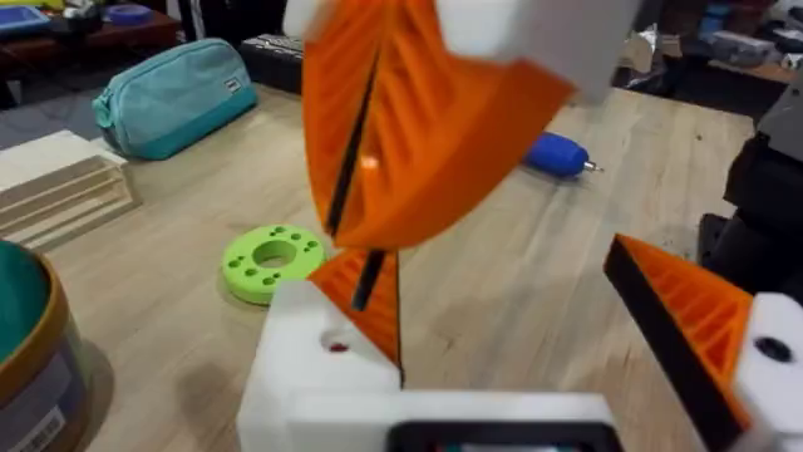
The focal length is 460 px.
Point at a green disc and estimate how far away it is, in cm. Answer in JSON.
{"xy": [274, 255], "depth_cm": 42.2}
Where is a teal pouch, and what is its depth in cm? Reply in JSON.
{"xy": [185, 92], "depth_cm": 57.2}
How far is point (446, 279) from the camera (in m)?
0.417
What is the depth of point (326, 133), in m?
0.146
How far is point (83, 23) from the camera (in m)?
1.196
